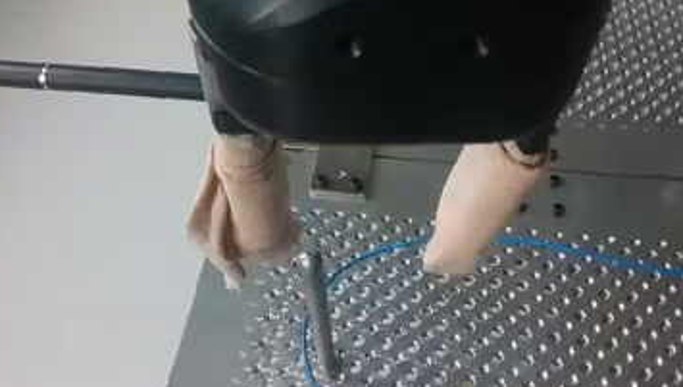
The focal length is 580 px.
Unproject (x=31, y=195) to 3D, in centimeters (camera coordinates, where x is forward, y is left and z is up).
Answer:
(143.3, 76.1, -0.5)

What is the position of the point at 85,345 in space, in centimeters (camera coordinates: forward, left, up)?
(121.6, 53.5, -31.8)

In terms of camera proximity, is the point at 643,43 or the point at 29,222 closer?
the point at 643,43

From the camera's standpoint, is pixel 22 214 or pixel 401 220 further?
pixel 22 214

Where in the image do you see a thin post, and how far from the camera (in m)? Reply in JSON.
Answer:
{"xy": [322, 318], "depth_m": 0.349}

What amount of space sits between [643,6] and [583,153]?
233 mm

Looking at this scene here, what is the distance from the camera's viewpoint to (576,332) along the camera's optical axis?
0.43 metres

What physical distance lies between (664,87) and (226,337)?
1.549 ft

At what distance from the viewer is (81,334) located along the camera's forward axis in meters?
1.23

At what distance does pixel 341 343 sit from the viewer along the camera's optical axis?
43.1 centimetres

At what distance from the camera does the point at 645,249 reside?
1.538 feet

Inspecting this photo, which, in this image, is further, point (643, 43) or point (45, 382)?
point (45, 382)

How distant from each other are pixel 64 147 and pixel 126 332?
566 mm

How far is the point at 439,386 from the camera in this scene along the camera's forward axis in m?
0.41

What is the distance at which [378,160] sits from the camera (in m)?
0.53

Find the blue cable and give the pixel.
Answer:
[597, 255]

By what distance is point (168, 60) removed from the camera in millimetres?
1604

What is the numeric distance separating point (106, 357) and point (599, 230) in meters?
1.05

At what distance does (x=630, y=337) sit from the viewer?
0.42 m
